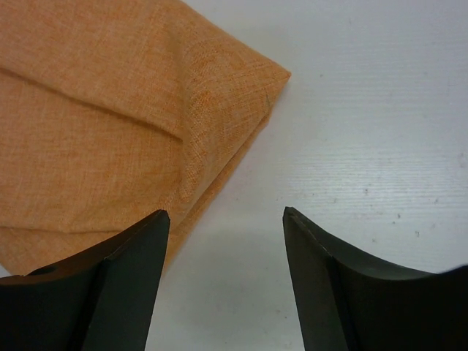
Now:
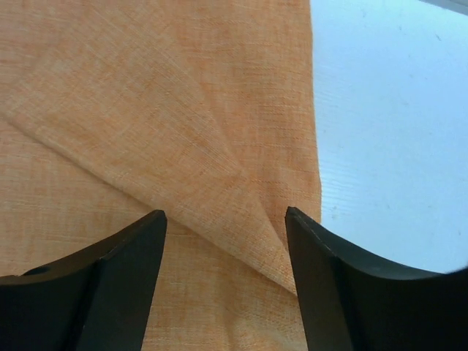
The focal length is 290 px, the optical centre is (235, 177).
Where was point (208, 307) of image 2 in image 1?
hidden
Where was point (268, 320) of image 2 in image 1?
hidden
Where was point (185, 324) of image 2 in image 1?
hidden
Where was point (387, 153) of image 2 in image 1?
out of view
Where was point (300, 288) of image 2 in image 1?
on the gripper
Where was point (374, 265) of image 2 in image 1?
on the gripper
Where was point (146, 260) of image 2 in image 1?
on the gripper
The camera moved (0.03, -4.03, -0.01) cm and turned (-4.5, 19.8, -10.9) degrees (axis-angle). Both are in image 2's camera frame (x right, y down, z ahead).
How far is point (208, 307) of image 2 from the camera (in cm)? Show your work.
In image 1: hidden, so can't triangulate
Estimated depth: about 23.9 cm
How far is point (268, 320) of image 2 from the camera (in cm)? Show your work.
In image 1: hidden, so can't triangulate
Estimated depth: about 23.3 cm
